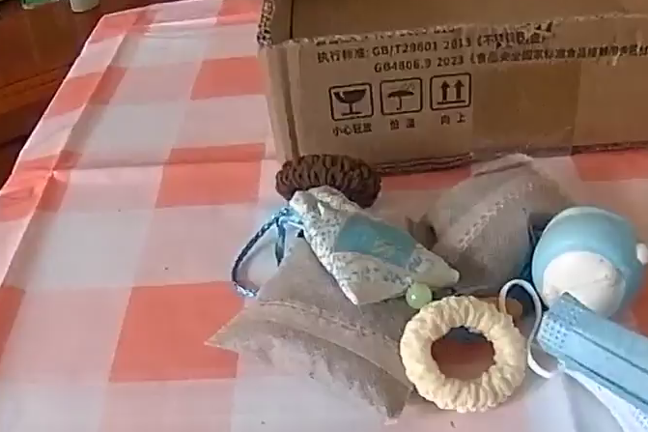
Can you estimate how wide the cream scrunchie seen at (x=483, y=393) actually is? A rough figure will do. Approx. 2 in.
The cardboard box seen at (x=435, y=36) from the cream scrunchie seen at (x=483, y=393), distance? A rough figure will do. Approx. 7 in.
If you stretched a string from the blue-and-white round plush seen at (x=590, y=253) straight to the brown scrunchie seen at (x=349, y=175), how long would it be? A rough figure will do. Approx. 4 in.
